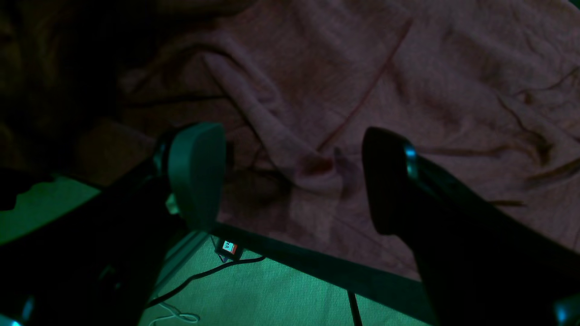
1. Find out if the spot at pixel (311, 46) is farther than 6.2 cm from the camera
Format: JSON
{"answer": true}
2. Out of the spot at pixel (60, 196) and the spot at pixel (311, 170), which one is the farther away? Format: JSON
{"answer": "spot at pixel (60, 196)"}
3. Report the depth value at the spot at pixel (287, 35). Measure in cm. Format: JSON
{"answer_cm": 14.7}
